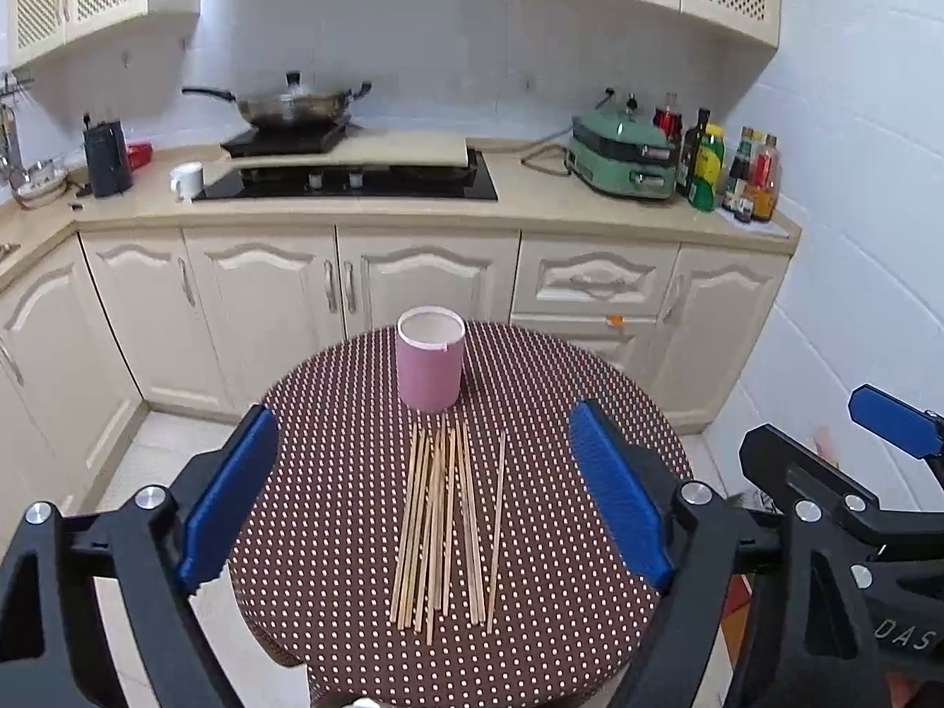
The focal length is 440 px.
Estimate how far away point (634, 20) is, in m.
1.15
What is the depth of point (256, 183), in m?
1.10
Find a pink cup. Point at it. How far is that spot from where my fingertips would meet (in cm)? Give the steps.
Where the fingertips would meet: pixel (425, 405), depth ≈ 13.1 cm
Pink cup: pixel (424, 379), depth ≈ 52.8 cm
Ahead = object depth - fingertip depth = 52.8 - 13.1 = 39.7 cm
Right of the fingertips ≈ -0.2 cm
Down from the fingertips ≈ 7.3 cm
Distance = √(ahead² + right² + down²) = √(39.7² + (-0.2)² + 7.3²) = 40.4 cm
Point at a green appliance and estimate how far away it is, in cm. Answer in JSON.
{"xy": [617, 153], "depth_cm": 99.1}
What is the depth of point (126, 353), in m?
1.21
